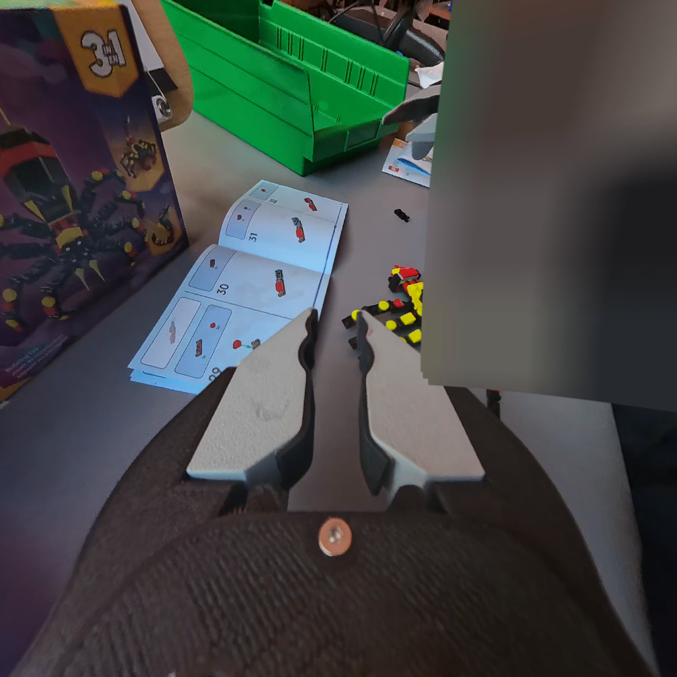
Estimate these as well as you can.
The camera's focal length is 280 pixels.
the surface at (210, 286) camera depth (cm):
21
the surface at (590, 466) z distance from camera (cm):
20
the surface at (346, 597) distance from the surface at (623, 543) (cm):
24
